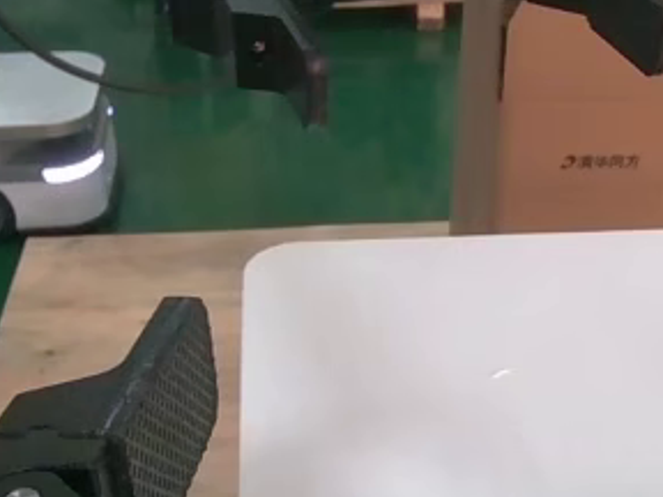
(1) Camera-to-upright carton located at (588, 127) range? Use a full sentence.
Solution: From the lens, the upright carton located at (588, 127) is about 1.23 m away.
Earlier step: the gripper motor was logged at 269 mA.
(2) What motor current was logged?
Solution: The logged motor current was 269 mA.
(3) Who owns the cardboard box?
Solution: Can't tell from the photo.
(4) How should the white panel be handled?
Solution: Grip it gently by its edge to avoid scratching the glossy surface.
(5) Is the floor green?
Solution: Yes, the floor is green.
